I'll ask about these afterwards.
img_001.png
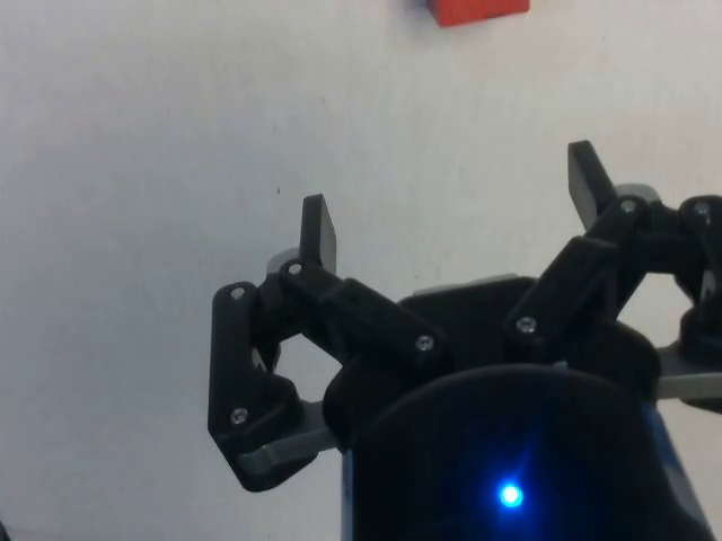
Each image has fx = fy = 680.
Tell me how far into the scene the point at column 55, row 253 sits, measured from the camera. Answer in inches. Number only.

19.0

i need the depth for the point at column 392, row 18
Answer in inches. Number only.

16.3

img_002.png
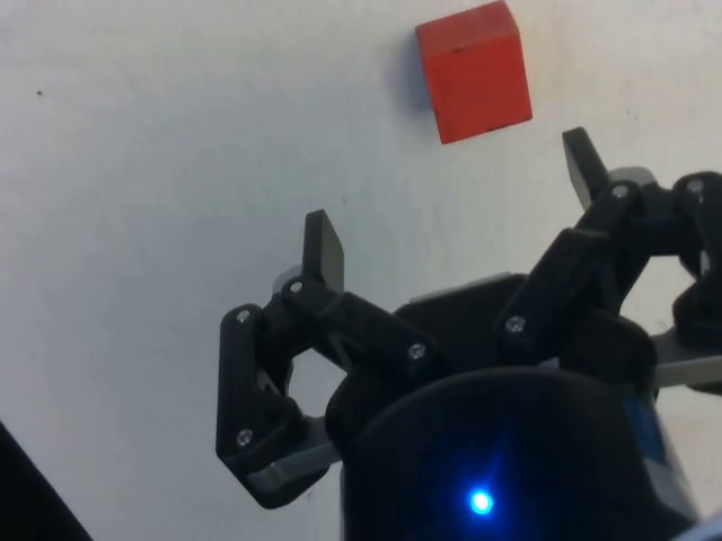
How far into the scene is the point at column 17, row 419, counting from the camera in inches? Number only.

22.4

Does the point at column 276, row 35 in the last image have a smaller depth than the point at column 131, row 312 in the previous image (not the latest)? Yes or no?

yes

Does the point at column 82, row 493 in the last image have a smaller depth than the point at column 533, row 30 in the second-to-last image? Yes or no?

no

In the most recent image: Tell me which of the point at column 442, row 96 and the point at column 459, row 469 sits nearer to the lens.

point at column 459, row 469

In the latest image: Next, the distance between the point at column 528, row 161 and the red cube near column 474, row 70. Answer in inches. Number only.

4.2

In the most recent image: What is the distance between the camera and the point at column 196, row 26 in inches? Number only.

15.0

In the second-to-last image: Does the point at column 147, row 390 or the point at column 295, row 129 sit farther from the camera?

point at column 147, row 390

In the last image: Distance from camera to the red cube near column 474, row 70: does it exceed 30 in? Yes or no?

no

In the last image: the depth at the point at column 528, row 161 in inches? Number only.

16.8

